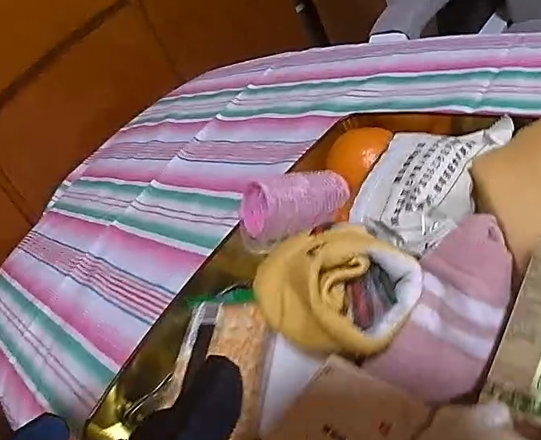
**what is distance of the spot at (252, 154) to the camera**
47.6cm

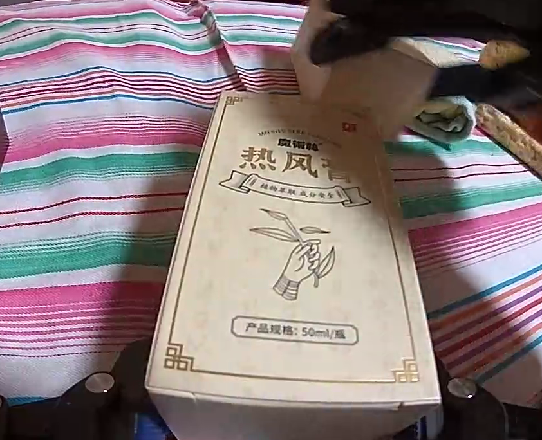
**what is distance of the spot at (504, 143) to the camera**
25.2cm

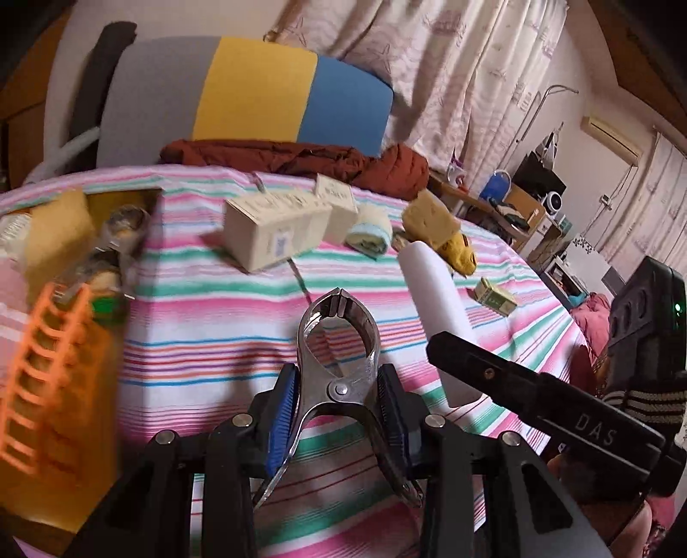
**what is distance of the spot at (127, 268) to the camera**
13.3cm

